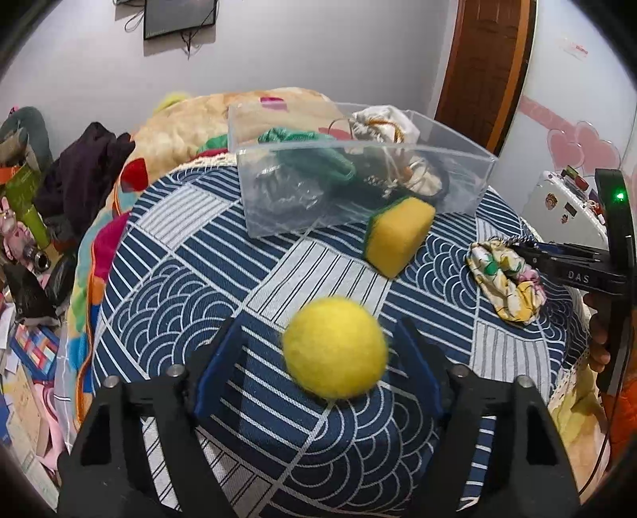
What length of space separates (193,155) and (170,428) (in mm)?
588

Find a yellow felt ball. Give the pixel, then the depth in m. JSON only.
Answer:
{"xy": [335, 348], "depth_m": 0.094}

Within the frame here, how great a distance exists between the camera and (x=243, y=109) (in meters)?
0.23

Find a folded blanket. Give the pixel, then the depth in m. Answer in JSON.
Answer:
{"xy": [191, 124], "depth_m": 0.528}

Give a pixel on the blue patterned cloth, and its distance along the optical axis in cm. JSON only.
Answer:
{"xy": [191, 279], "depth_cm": 14.8}

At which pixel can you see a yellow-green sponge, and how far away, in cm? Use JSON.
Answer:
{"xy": [400, 236], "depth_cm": 14.8}

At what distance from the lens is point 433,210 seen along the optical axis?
18.0cm

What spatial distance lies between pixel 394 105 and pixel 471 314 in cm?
212.6

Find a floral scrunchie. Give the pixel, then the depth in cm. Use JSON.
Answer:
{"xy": [506, 279], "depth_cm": 15.4}

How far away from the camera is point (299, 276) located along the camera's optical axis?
0.531 ft

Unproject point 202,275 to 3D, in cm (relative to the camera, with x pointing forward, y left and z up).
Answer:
(15.2, 7.8, -1.2)

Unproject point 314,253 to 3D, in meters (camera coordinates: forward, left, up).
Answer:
(0.177, 0.003, 0.003)

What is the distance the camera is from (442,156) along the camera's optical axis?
0.565 ft

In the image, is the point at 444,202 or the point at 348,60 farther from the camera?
the point at 348,60

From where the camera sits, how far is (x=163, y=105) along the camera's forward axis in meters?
0.99

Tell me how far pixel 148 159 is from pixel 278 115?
0.41 m

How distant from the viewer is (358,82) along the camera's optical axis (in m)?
1.45

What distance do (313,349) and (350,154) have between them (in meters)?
0.12

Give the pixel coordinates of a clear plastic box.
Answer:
(279, 191)

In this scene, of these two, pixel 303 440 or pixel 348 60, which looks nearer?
pixel 303 440

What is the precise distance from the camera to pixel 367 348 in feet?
0.31

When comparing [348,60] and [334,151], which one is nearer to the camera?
[334,151]

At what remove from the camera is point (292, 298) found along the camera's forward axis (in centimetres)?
15.0
